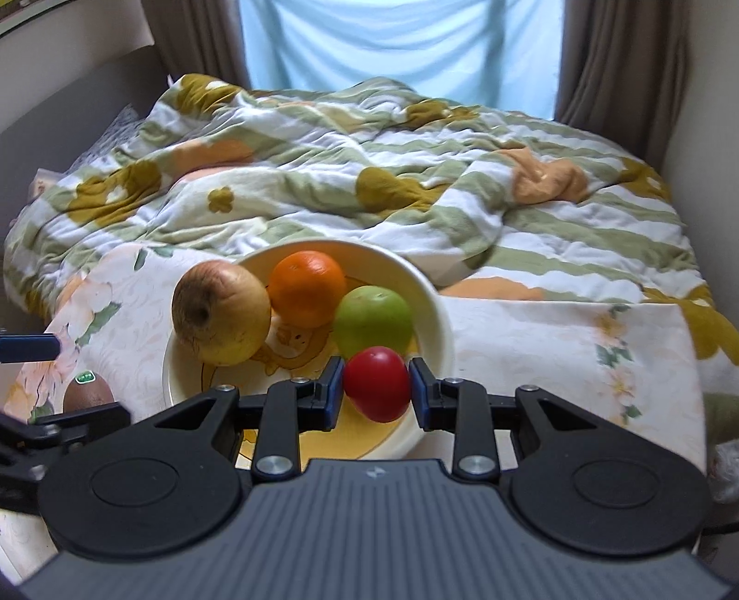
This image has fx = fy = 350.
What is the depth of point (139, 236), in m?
0.68
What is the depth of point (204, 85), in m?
0.86
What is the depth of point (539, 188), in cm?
64.2
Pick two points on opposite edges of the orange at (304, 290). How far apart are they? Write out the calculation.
Actual size ≈ 5.6 cm
Endpoints: (288, 323), (323, 253)
Apparent size = √((323 - 288)² + (323 - 253)²) = 78 px
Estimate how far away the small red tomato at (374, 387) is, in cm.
13.1
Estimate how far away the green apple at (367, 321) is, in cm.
22.0
